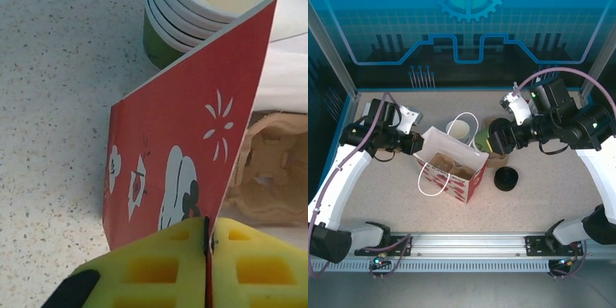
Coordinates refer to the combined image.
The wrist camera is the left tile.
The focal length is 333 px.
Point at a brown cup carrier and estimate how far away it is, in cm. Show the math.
Pixel: (286, 166)
Edges: (268, 223), (302, 114)
Span in pixels = √((302 − 268)² + (223 − 114)²) = 114 px
Actual span ≈ 10.1 cm
Distance = focal length × actual span / span in pixels = 333 × 10.1 / 114 = 29.5 cm
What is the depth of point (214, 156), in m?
0.09
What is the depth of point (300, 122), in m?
0.28
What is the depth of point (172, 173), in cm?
12.4
